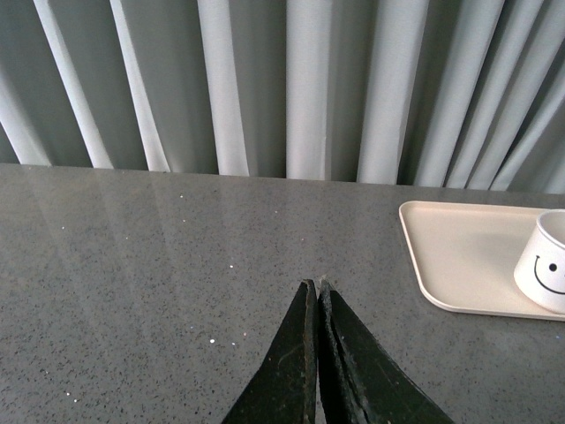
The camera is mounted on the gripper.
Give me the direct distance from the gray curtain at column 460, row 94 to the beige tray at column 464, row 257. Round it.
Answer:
24 centimetres.
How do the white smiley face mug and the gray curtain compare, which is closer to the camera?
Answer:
The white smiley face mug.
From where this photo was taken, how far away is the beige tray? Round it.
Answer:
46 centimetres.
